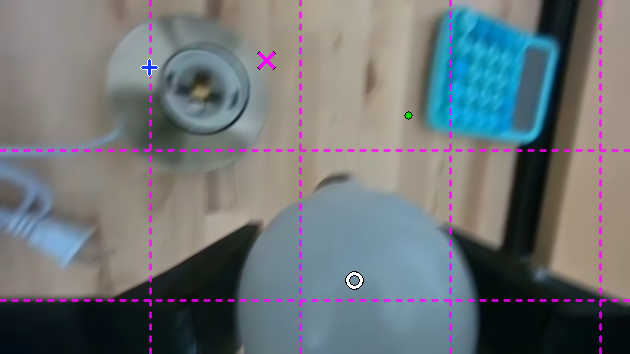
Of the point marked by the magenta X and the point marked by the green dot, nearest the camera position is the point marked by the magenta X.
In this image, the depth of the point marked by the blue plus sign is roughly 7.4 inches.
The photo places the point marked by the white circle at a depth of 2.6 inches.
